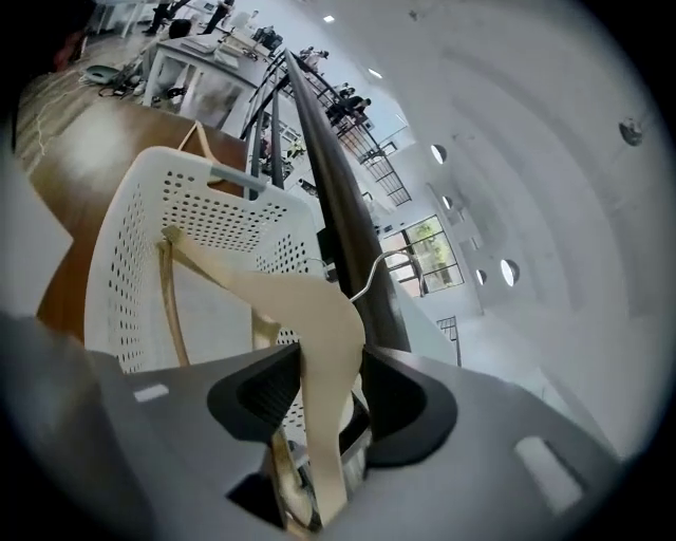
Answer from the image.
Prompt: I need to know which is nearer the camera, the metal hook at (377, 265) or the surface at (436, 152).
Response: metal hook at (377, 265)

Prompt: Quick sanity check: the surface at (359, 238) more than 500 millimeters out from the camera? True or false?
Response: False.

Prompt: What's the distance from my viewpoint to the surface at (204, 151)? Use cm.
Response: 33.7

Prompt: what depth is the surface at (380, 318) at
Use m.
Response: 0.215

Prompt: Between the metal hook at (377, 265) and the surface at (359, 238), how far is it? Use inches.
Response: 2.1

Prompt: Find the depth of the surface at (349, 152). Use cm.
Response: 455.2

